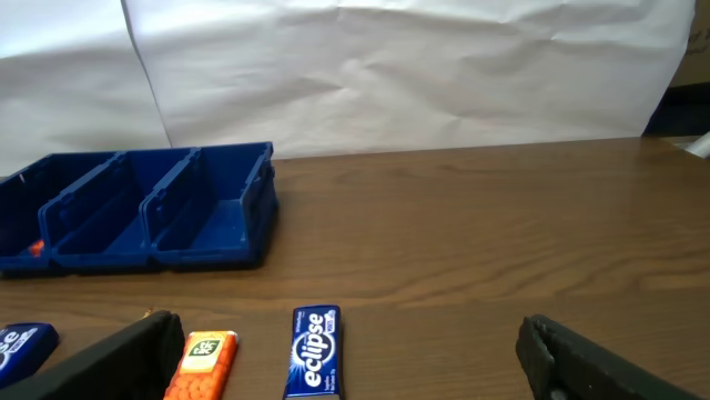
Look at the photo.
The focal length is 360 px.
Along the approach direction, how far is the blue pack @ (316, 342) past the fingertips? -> 11.1 centimeters
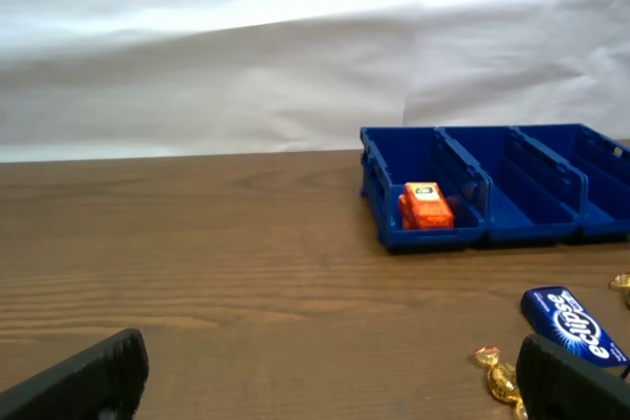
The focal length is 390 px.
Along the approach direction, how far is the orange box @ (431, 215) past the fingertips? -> 27.9 centimeters
